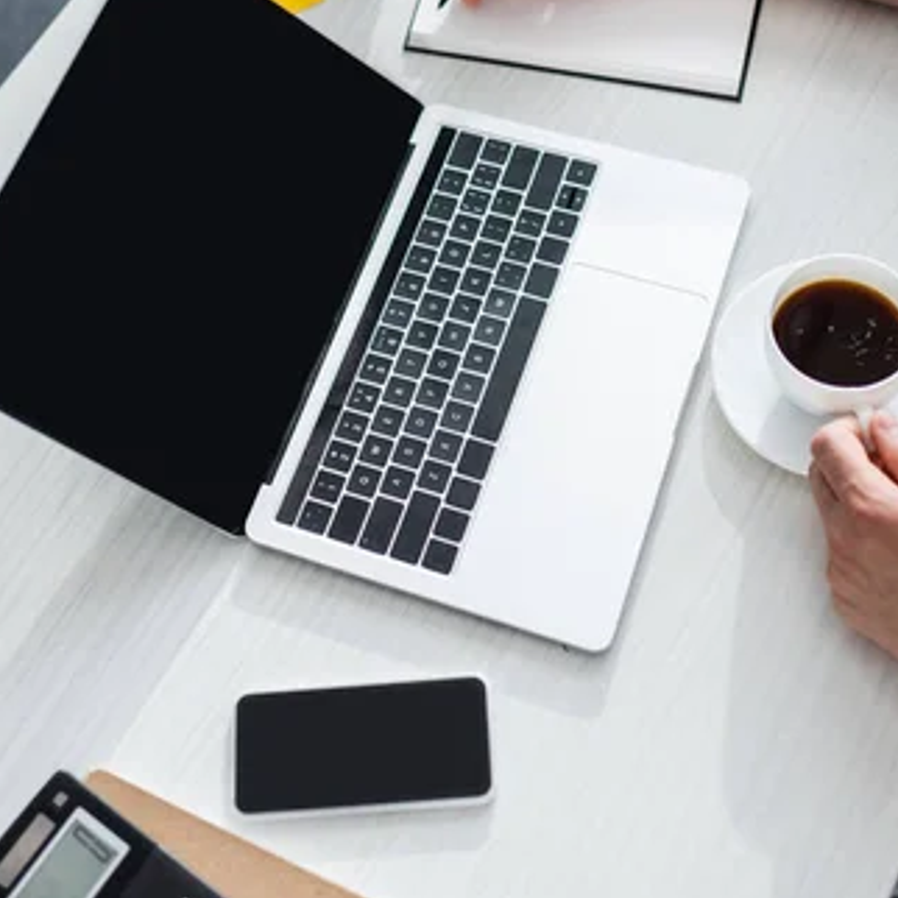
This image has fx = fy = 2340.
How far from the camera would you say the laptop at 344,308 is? 130.9 centimetres.
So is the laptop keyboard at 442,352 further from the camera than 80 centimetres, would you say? Yes.
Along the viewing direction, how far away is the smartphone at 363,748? 119.1 centimetres.
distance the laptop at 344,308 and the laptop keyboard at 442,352 6.2 centimetres.
